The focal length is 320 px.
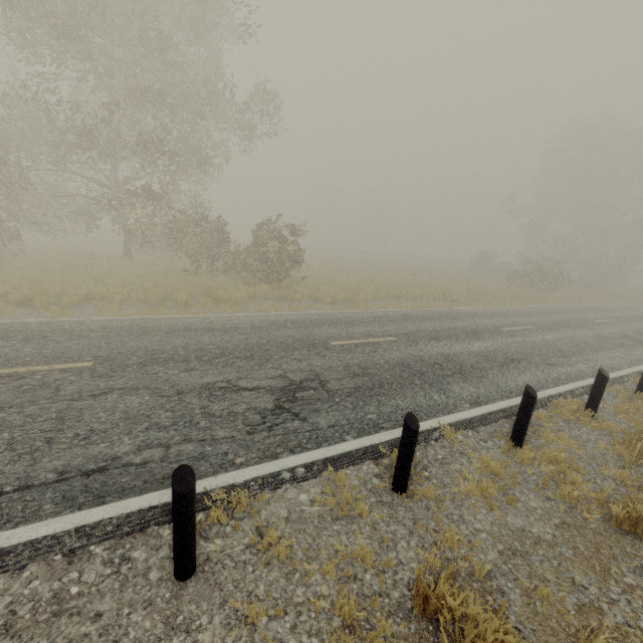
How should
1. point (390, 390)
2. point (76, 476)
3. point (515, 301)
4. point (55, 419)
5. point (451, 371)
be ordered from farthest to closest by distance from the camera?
point (515, 301) > point (451, 371) > point (390, 390) > point (55, 419) > point (76, 476)

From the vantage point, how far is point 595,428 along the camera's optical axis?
6137 mm

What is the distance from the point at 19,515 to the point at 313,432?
3.30 metres

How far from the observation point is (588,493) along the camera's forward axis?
14.3 feet

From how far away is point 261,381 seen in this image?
20.0 feet

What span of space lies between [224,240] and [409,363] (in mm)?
13462

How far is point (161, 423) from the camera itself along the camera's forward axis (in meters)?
4.60

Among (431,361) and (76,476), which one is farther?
(431,361)

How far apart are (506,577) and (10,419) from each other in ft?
20.4

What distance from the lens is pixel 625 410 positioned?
270 inches

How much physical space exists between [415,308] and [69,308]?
13576 millimetres

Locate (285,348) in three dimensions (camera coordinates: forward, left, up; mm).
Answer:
(7848, 871, -650)

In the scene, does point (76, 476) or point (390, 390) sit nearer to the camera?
point (76, 476)

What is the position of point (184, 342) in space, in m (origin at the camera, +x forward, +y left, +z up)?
(7.58, 3.23, -0.49)

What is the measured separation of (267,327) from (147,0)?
47.5 ft

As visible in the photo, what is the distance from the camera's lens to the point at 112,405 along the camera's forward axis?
4852 mm

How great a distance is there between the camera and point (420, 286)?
71.8 feet

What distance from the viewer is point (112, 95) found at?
550 inches

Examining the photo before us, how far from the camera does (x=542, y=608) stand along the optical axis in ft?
9.65

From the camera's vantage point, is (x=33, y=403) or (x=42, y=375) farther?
(x=42, y=375)

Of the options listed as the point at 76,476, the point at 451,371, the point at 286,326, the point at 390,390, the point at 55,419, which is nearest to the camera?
the point at 76,476
